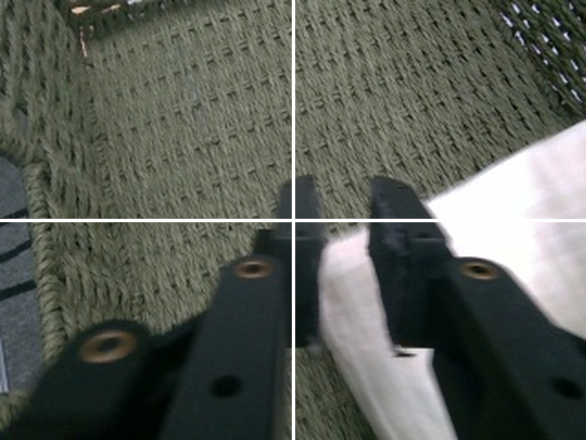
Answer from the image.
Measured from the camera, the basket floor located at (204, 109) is 23 centimeters away.
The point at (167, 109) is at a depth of 23 centimeters.
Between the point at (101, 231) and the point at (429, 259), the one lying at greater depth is the point at (101, 231).
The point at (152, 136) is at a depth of 23 centimeters.
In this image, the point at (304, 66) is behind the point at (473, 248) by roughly 6 centimeters.
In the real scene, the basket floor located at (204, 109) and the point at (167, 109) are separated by 2 centimeters, point to point.
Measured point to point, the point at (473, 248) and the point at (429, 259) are 10 centimeters apart.
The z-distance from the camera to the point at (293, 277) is 8 centimeters.
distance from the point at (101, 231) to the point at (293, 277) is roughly 14 centimeters
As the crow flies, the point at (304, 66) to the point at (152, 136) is 10 centimeters.
